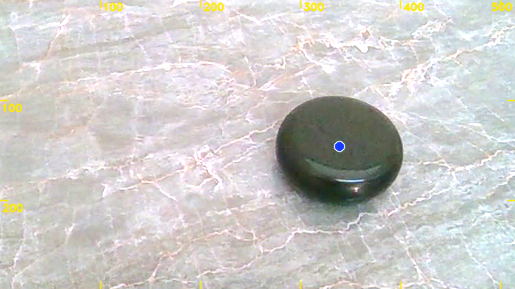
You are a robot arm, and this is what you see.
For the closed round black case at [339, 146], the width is 4.9 cm.
